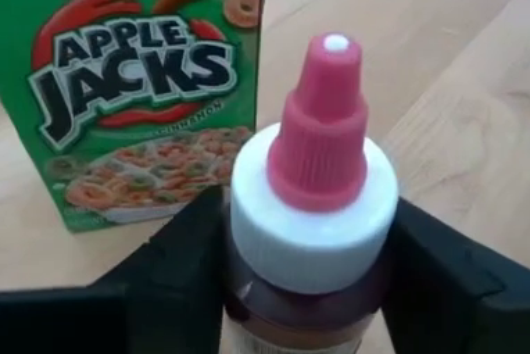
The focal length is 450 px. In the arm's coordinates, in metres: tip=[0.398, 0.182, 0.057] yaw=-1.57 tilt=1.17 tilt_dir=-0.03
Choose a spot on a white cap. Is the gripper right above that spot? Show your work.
White cap: at (311, 242)
Where the gripper would land: (275, 315)
Offset right in the image: about -0.004 m
Offset up in the image: about -0.029 m (measured in the arm's xy plane; from this camera angle, the point appears above the landing spot)
Image right, in the arm's axes = (cos(yaw), sin(yaw)) = (cos(-1.57), sin(-1.57)) = (0.001, -1.000)
Image up, in the arm's axes = (-sin(yaw), cos(yaw)) = (1.000, 0.001)
Move = offset right * image right + offset up * image up = -0.004 * (0.001, -1.000) + (-0.029) * (1.000, 0.001) = (-0.029, 0.004) m
New position = tip + move = (0.398, 0.182) + (-0.029, 0.004) = (0.369, 0.186) m
Distance to move = sqrt((-0.029)^2 + 0.004^2) = 0.029 m
Lined up (within 0.02 m)? 0.029 >= 0.02, so no
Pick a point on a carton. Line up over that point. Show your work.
Carton: at (142, 50)
Where the gripper would land: (275, 315)
Offset right in the image: about -0.042 m
Offset up in the image: about 0.033 m
Image right, in the arm's axes = (cos(yaw), sin(yaw)) = (cos(-1.57), sin(-1.57)) = (0.001, -1.000)
Image up, in the arm's axes = (-sin(yaw), cos(yaw)) = (1.000, 0.001)
Move = offset right * image right + offset up * image up = -0.042 * (0.001, -1.000) + 0.033 * (1.000, 0.001) = (0.033, 0.042) m
New position = tip + move = (0.398, 0.182) + (0.033, 0.042) = (0.431, 0.224) m
Distance to move = sqrt(0.033^2 + 0.042^2) = 0.053 m
Lined up already (within 0.02 m)? 0.053 >= 0.02, so no
